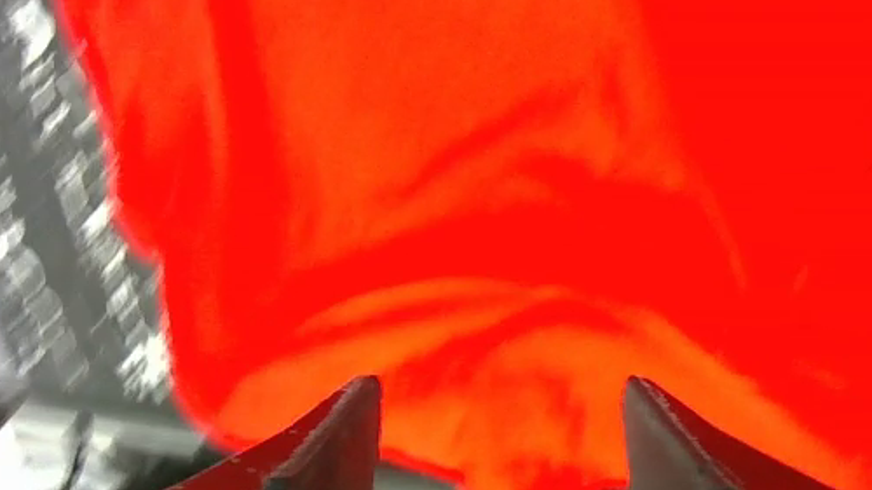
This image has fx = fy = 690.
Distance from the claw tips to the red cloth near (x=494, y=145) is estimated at 21.5 cm.
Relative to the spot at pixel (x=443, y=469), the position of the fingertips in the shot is higher.
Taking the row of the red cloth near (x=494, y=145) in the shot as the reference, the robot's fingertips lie below it.
